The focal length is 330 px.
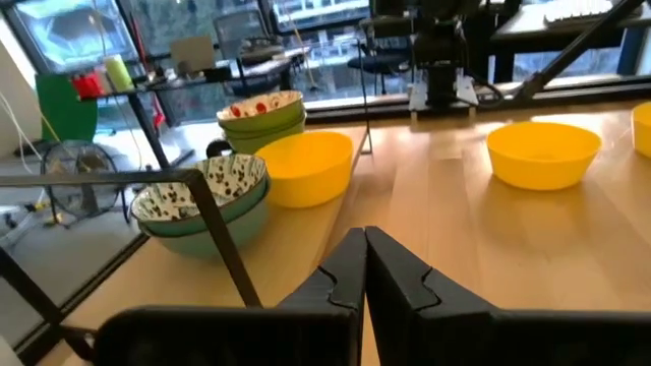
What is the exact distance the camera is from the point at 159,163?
2826mm

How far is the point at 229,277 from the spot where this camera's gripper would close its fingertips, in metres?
0.205

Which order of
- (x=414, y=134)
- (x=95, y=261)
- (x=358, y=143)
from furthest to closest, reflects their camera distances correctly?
(x=95, y=261) > (x=414, y=134) > (x=358, y=143)

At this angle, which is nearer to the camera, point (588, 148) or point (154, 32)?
point (588, 148)

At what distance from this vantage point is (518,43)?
887 mm

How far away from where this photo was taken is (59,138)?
11.253ft

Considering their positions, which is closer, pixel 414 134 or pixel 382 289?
pixel 382 289

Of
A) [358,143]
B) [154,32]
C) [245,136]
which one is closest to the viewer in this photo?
[245,136]

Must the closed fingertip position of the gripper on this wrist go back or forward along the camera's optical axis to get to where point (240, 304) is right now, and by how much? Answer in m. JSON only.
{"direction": "forward", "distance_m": 0.143}

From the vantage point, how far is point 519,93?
0.594 m

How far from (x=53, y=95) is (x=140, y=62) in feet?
3.023

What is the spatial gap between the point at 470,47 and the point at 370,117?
503mm

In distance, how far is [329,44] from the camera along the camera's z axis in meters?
3.063

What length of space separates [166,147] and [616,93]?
11.128ft

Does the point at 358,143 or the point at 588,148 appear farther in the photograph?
the point at 358,143

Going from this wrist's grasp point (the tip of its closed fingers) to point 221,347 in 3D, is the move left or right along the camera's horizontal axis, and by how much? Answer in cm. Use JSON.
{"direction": "left", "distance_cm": 2.2}

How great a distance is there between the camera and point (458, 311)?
0.056m

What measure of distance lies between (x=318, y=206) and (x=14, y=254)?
2631 millimetres

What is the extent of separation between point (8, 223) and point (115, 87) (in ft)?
4.436

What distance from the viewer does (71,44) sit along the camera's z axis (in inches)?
131.18

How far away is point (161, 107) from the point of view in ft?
11.673

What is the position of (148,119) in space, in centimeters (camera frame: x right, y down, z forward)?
(-148.6, -55.1, 269.3)

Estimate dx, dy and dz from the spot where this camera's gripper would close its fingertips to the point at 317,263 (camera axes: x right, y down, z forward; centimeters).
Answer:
(-2.0, 4.9, 18.0)

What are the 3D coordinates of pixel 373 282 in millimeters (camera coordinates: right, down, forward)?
(11, 23, 80)

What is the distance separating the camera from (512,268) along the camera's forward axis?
0.293 metres

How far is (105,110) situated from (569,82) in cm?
406.4

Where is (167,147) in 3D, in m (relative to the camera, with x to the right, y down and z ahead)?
(-1.584, -0.378, 3.221)
